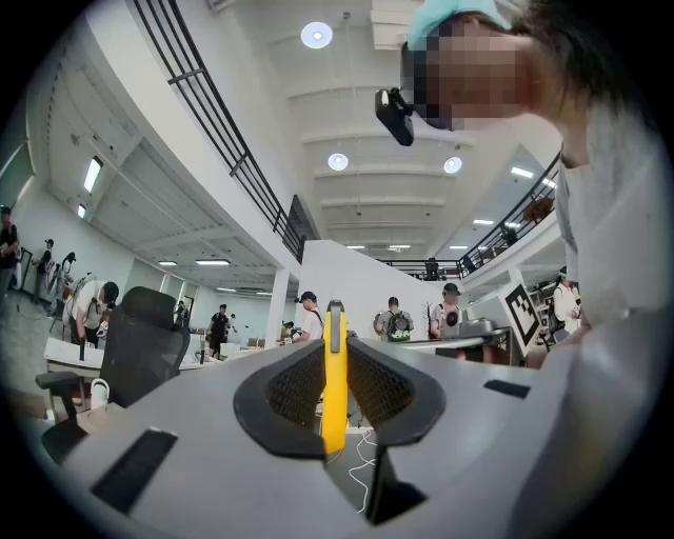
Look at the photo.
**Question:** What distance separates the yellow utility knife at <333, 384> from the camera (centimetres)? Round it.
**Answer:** 10 centimetres

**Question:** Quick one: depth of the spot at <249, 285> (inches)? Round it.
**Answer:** 208 inches

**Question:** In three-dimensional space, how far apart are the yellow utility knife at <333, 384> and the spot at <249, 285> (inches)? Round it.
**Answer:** 239 inches

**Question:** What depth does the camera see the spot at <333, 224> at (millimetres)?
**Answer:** 6665 millimetres

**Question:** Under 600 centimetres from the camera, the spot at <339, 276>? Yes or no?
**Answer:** Yes

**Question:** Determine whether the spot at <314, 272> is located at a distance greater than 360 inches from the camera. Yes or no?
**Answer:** No

